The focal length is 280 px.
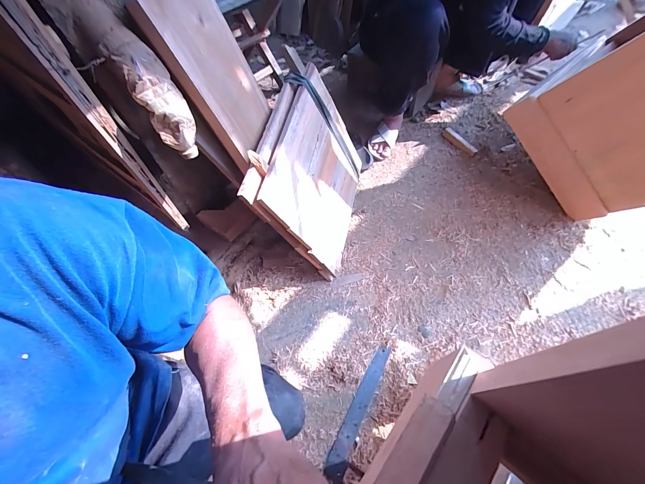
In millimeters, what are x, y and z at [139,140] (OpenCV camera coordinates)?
(-378, -210, 586)

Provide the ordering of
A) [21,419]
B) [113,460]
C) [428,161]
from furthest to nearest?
[428,161] > [113,460] > [21,419]

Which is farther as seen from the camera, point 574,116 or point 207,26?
point 574,116

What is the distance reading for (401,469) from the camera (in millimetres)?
165

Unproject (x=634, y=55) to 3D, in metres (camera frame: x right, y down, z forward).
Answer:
(0.681, -0.407, 0.621)

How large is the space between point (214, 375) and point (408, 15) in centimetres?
100.0

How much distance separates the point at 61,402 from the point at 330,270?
616 millimetres

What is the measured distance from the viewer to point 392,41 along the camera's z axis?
93.8 centimetres

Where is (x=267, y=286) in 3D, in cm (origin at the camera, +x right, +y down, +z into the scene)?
(-16.1, 13.1, 83.2)

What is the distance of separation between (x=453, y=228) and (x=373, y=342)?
45.6 cm

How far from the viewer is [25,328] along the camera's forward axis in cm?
19.2

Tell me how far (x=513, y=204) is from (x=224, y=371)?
3.425ft

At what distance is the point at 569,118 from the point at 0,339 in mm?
1138

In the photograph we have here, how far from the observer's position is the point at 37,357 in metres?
0.201

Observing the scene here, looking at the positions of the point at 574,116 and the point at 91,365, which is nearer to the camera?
the point at 91,365

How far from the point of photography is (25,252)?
18.6 centimetres

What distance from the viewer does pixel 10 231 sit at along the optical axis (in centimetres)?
18.0

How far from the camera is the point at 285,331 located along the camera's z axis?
2.577 ft

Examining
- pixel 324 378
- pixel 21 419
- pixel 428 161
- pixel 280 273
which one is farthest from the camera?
pixel 428 161

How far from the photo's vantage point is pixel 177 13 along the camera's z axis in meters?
0.485

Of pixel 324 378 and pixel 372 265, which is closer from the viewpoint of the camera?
pixel 324 378

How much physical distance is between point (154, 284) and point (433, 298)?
737 millimetres

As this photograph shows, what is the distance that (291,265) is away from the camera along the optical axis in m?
0.872
